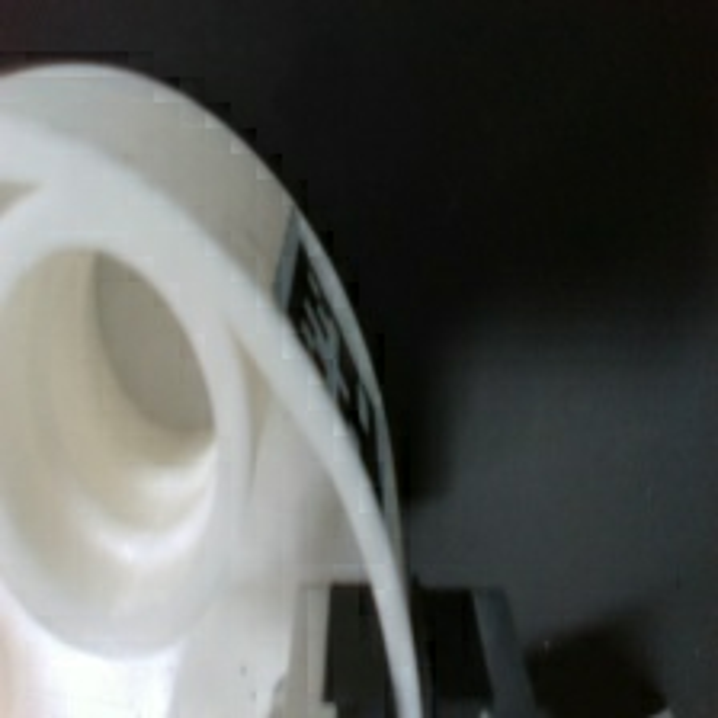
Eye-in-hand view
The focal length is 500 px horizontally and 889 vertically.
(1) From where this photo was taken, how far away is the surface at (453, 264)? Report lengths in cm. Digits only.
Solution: 8.5
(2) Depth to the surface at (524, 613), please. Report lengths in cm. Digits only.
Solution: 10.1
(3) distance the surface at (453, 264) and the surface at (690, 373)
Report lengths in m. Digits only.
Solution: 0.045
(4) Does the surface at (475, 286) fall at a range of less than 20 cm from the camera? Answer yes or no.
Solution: yes
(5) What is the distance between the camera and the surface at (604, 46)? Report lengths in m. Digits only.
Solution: 0.078
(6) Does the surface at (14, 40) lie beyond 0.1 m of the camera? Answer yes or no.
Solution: no
